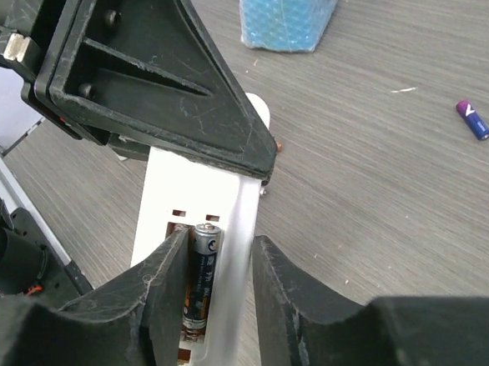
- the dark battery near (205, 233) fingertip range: 1.3 cm
